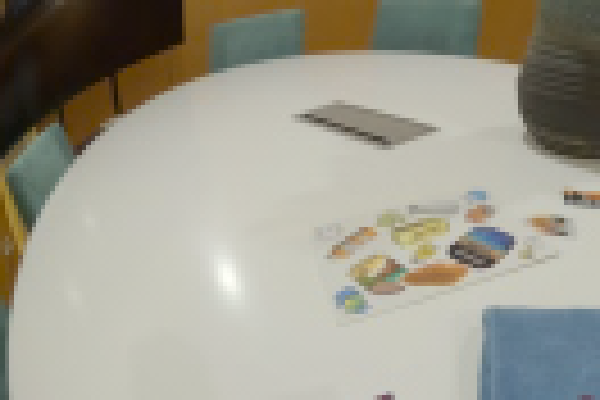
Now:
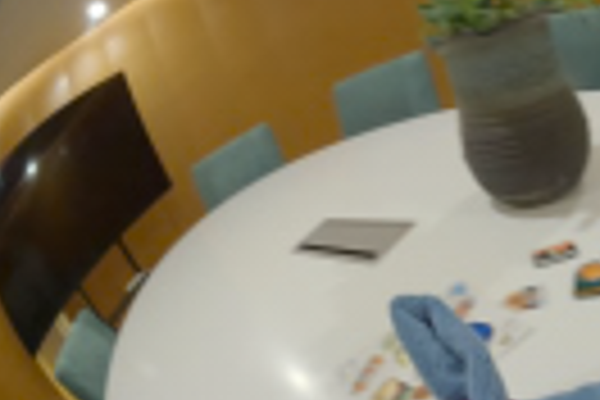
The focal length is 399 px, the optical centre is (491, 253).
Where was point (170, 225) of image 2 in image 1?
[166, 82]
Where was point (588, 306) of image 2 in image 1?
out of view
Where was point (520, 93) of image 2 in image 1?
out of view
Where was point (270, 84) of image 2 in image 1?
out of view
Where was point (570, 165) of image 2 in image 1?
out of view
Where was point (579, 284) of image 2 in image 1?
out of view
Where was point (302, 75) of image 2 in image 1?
out of view
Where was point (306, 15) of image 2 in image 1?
out of view
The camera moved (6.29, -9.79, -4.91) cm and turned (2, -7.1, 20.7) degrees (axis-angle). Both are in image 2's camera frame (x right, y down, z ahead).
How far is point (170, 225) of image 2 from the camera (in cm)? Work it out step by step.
In image 1: (166, 82)
Lens distortion: too large to triangulate
Depth by eye ≈ 263.6 cm
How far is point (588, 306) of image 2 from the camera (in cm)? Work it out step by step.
In image 1: out of view, so can't triangulate
Depth by eye ≈ 42.0 cm
